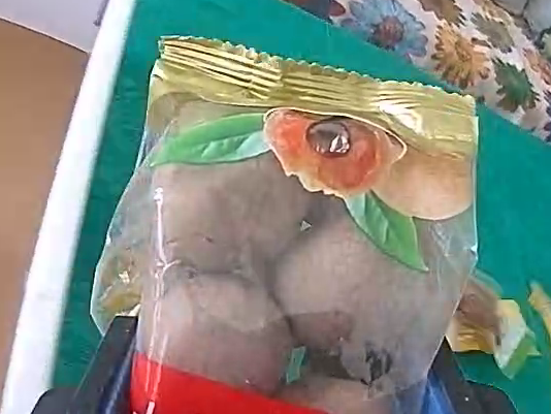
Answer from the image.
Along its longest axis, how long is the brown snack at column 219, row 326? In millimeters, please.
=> about 24 mm
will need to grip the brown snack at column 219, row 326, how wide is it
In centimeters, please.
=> about 1.6 cm
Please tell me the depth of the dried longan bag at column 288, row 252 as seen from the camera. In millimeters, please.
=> about 99 mm
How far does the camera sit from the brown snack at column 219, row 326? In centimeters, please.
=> about 9.4 cm
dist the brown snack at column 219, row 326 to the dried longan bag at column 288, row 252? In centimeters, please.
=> about 1.6 cm
